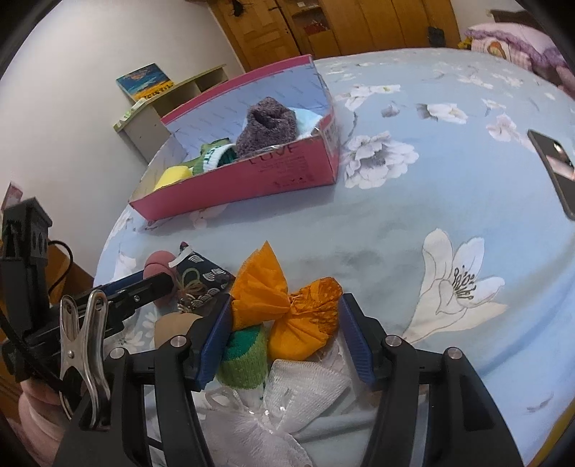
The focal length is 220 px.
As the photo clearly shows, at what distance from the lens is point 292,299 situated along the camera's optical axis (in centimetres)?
12.0

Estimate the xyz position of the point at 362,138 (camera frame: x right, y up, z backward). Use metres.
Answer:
(0.078, 0.108, -0.205)

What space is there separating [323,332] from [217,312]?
0.184 feet

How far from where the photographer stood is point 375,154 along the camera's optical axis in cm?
18.6

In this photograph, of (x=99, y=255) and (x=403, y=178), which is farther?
(x=99, y=255)

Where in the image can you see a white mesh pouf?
(288, 395)

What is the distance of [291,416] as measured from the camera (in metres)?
0.083

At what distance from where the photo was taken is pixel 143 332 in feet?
0.576

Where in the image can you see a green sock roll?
(246, 363)

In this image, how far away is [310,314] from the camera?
0.373 feet

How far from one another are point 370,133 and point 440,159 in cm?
8.1

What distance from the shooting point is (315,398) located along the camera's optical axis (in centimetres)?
8.8

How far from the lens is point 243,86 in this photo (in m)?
0.253

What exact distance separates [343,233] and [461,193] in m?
0.103

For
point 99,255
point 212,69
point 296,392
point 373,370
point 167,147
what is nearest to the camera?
point 373,370

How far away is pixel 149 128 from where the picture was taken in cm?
108.9

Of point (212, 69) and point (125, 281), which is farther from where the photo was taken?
point (212, 69)

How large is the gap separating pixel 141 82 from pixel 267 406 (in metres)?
2.065

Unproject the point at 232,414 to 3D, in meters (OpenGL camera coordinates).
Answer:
(-0.031, -0.096, -0.092)
